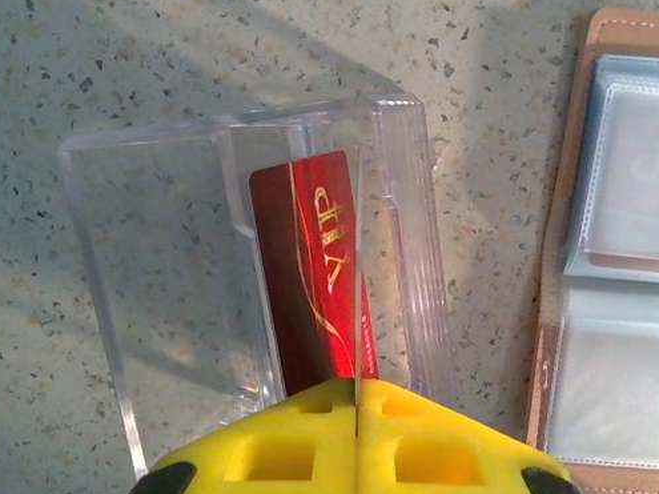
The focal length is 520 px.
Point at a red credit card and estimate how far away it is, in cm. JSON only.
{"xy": [301, 197], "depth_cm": 11.3}
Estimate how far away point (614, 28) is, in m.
0.156
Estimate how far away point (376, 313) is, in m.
0.177
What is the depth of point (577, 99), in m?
0.161
